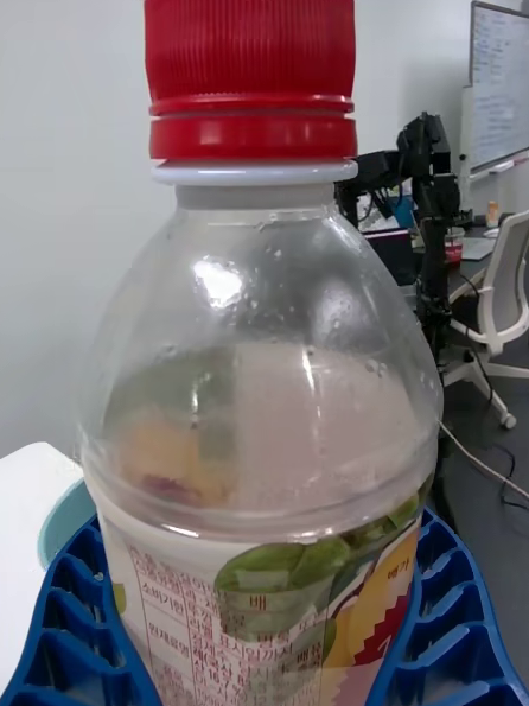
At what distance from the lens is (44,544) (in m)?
0.355

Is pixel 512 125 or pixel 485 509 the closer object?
pixel 485 509

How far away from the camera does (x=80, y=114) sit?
140.0cm

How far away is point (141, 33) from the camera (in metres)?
1.494

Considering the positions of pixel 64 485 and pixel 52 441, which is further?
pixel 52 441

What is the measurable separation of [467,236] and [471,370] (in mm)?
689

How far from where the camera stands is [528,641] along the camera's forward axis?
1.220 metres

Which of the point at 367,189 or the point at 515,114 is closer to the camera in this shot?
the point at 367,189

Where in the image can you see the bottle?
(266, 440)

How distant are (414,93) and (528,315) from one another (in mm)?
1590

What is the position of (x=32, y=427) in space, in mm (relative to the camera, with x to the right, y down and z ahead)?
(-739, 238, 1471)

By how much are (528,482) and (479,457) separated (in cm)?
20.8

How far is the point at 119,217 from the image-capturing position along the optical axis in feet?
5.092

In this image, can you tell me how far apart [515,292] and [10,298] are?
6.690 feet

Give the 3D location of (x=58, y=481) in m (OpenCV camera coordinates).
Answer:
(-0.359, 0.223, 0.807)

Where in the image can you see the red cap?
(250, 65)

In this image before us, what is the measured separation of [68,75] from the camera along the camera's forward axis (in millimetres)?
1354

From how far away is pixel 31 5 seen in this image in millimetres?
1253

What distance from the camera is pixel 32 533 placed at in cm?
69.4
